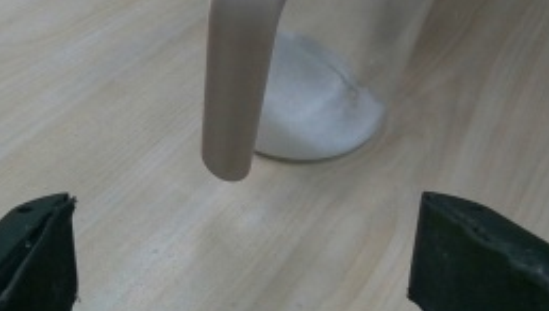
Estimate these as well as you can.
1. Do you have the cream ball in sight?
No.
